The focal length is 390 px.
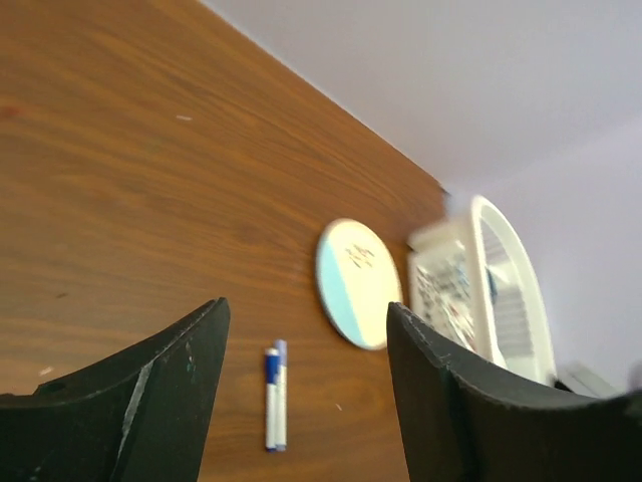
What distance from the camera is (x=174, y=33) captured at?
0.500 m

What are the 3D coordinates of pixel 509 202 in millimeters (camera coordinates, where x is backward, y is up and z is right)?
(-969, 104, 452)

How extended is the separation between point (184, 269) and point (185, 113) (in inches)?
7.75

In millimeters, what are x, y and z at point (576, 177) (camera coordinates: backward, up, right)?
(-875, 151, 563)

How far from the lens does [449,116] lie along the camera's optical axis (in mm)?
806

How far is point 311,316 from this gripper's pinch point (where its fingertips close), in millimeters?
400

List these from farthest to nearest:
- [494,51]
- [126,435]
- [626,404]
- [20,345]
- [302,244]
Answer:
1. [494,51]
2. [302,244]
3. [20,345]
4. [126,435]
5. [626,404]

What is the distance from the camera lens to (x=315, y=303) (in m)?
0.553

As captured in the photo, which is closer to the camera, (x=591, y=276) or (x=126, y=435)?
(x=126, y=435)

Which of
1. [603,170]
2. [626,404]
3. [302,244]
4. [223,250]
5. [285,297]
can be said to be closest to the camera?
[626,404]

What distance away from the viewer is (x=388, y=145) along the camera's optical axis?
866mm

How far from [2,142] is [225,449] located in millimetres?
349

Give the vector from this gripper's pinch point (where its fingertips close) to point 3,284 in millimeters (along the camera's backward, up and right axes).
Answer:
(-153, -7, -244)

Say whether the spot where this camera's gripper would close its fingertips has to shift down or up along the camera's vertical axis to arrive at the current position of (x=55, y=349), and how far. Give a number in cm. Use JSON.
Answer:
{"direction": "down", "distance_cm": 6.2}

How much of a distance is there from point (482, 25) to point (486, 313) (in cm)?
44.9

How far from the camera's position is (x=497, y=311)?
0.887 metres

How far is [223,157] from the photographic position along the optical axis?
50.4 centimetres

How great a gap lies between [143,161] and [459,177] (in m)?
0.817

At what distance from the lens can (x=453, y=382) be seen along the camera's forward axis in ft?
0.246

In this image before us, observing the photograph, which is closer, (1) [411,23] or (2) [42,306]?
(2) [42,306]

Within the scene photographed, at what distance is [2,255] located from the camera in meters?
0.306

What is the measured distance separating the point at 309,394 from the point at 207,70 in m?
0.449

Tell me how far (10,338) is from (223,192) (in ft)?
0.856

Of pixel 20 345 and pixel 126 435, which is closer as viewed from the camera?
pixel 126 435

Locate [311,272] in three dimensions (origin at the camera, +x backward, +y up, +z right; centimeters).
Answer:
(-56.6, -4.1, -2.3)

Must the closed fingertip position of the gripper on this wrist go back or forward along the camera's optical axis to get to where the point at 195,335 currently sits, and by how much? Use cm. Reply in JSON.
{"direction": "back", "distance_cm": 4.1}

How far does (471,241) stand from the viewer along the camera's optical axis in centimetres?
65.8
